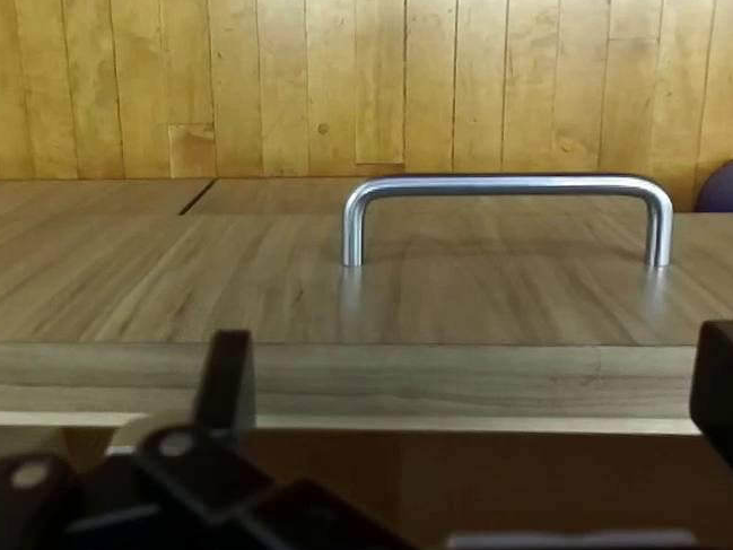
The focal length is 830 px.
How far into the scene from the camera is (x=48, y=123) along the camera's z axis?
0.970 m

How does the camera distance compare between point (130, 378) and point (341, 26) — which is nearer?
point (130, 378)

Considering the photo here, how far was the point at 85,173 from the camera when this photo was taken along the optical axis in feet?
3.234

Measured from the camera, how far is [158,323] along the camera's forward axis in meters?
0.229

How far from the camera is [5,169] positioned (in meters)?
0.982

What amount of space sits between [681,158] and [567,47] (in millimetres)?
192

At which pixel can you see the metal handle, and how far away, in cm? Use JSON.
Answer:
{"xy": [505, 185], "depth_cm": 28.0}

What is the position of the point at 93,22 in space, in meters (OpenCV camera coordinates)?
(-0.317, -0.294, 0.943)

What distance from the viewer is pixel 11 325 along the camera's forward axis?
22.7 cm

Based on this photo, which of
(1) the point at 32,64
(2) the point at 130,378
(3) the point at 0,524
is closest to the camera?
(3) the point at 0,524

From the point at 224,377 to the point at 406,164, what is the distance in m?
0.881

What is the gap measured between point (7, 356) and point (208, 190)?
66.4cm

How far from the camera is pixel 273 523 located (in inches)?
3.61

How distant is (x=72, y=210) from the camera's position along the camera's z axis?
74.6 cm

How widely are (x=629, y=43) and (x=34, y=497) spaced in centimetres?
98.3

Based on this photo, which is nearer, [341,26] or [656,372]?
[656,372]

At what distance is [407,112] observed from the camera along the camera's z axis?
3.231ft

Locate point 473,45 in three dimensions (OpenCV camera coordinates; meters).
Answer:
(0.123, -0.266, 0.969)
